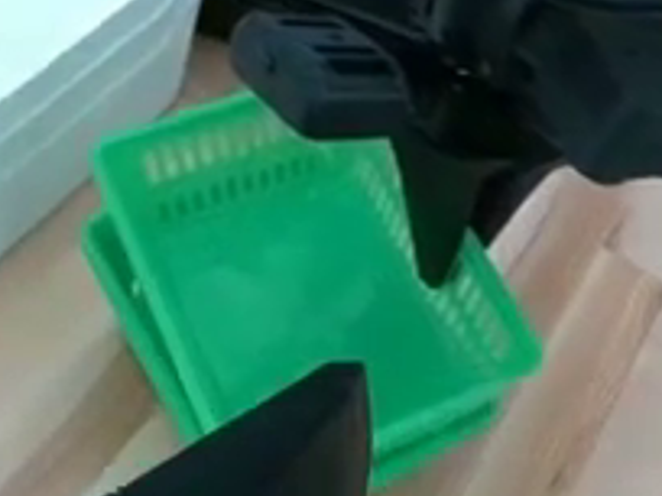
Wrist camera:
Of the spot at pixel (160, 63) and the spot at pixel (313, 134), the one with the larger depth is the spot at pixel (160, 63).
The photo places the spot at pixel (631, 218) at a depth of 0.576 metres.
The distance separating the spot at pixel (313, 134) and the spot at pixel (95, 299) is roughly 0.213 metres.
Along the camera's viewing axis, the spot at pixel (199, 303) is 0.482 metres out.
As the crow flies, the spot at pixel (631, 218) to the spot at pixel (199, 303) is 0.247 metres.
For the spot at pixel (621, 37) versus the spot at pixel (342, 270), closer to the camera is the spot at pixel (621, 37).
The spot at pixel (95, 299) sits 0.497 metres from the camera.
As the crow flies, the spot at pixel (160, 63) to the spot at pixel (621, 37) is 0.278 metres.
